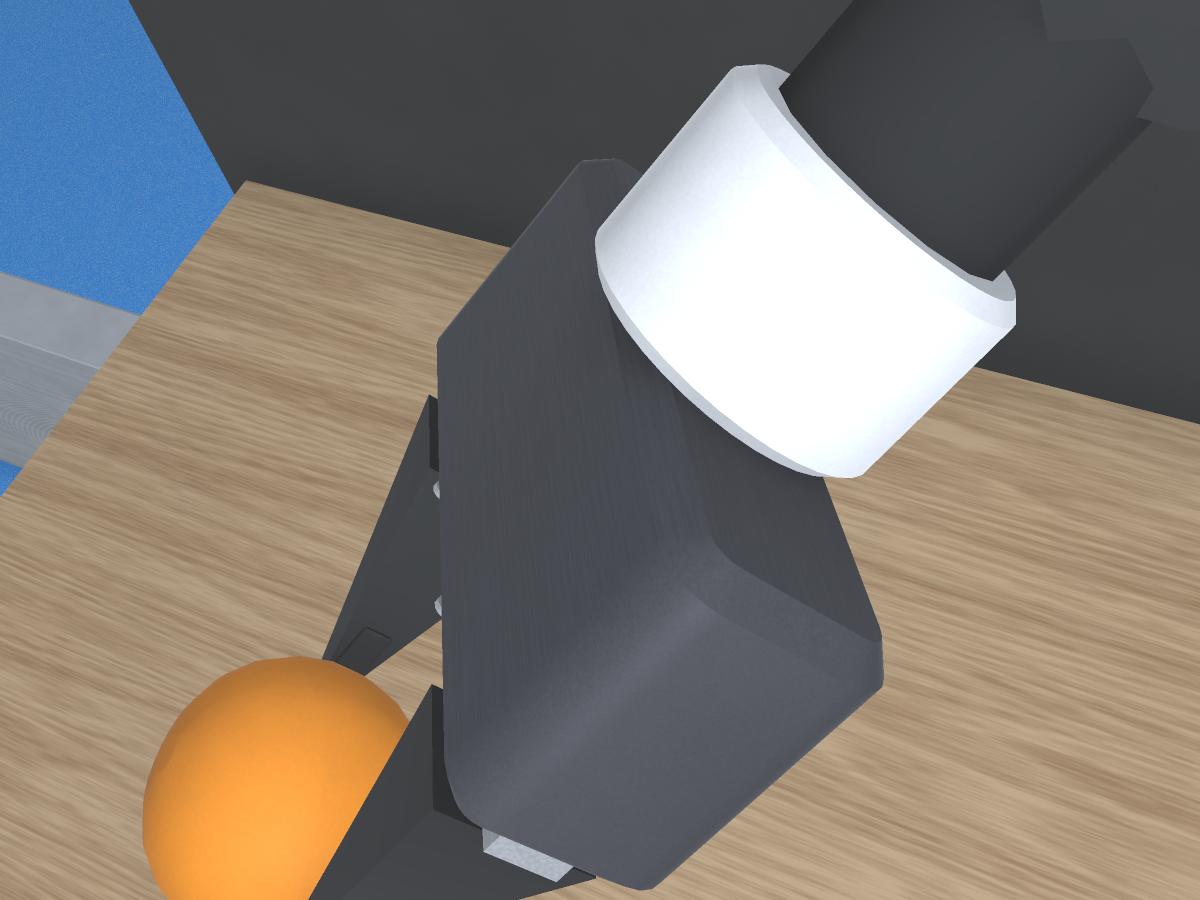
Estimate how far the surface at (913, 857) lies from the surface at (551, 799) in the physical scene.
~22.2cm

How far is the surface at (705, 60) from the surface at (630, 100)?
~3.7cm

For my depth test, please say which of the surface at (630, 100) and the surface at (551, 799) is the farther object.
The surface at (630, 100)

